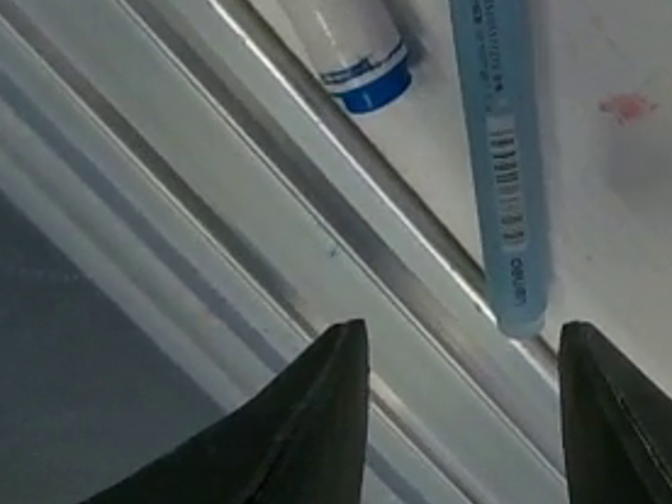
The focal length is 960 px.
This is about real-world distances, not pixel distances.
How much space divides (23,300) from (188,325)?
0.05 meters

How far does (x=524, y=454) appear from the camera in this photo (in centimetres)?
21.8

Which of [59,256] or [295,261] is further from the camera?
[59,256]

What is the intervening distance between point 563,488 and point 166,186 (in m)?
0.11

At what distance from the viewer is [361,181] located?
0.19 m

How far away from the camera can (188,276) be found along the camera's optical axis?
22.9cm

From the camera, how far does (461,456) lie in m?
0.23

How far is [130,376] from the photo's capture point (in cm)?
26.6

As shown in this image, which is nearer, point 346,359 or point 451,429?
point 346,359

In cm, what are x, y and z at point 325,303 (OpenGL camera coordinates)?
(-0.2, -1.1, -21.5)

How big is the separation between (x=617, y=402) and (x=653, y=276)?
76 mm

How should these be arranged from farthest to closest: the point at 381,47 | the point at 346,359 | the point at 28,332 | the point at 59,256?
the point at 28,332, the point at 59,256, the point at 381,47, the point at 346,359

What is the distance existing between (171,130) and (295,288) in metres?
0.04

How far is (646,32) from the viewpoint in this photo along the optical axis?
14.3 centimetres

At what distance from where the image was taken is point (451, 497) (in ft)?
0.79

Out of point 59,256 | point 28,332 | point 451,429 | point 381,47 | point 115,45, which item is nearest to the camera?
point 381,47

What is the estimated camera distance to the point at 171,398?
0.26 m

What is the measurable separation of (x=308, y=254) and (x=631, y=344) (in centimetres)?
7.0

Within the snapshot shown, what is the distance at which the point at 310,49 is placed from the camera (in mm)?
158

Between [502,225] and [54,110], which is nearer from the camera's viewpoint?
[502,225]

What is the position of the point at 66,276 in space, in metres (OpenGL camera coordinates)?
(-0.066, -0.005, -0.250)

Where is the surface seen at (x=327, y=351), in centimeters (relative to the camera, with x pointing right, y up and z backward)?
(-0.1, -1.3, -12.7)
